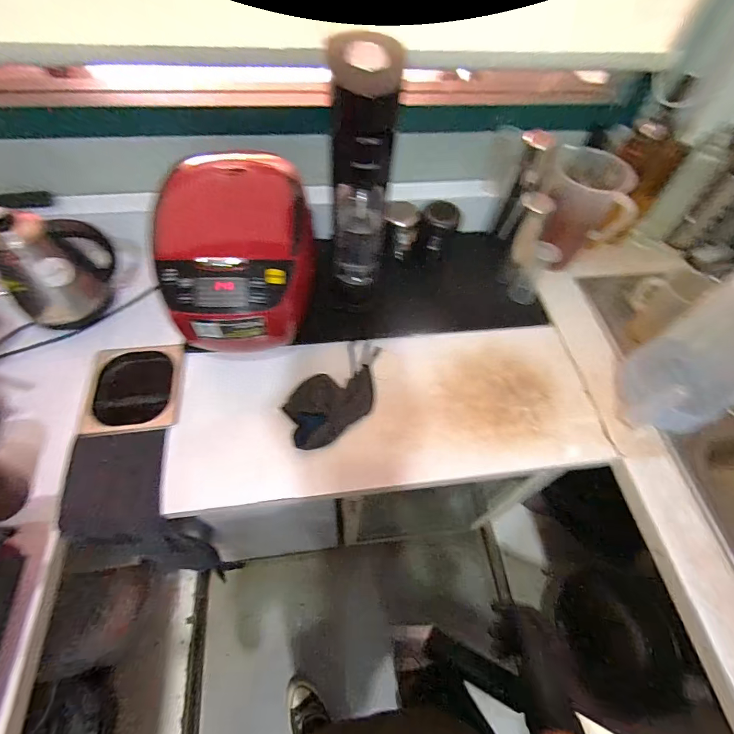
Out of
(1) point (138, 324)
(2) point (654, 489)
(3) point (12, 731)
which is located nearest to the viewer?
(3) point (12, 731)

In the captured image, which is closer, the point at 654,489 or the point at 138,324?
the point at 654,489

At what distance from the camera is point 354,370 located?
0.754 m

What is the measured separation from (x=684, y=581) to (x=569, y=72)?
3.142 feet

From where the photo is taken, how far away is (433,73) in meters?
0.894

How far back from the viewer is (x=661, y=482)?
26.47 inches

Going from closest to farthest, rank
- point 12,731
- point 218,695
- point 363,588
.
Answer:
point 12,731
point 218,695
point 363,588

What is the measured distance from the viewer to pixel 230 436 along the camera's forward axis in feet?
2.194

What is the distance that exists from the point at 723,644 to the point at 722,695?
6.3cm

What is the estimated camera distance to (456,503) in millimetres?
1457

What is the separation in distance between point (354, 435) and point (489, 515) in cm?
92.4

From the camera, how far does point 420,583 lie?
1.409m

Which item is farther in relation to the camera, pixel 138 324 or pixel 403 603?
pixel 403 603

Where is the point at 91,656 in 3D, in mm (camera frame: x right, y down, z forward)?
(-623, 655, 899)

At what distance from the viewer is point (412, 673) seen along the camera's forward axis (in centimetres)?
120.3

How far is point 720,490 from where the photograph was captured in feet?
3.069

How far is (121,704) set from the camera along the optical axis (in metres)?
1.021

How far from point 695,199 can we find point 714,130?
0.144m

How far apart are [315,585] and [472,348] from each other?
1.017 meters

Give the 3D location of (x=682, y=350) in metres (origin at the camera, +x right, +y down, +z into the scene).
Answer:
(0.595, -0.032, 0.750)

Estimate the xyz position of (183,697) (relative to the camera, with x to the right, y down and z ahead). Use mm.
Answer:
(-513, 922, 1112)

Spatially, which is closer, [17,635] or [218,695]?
[17,635]

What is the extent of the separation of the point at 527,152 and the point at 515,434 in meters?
0.542
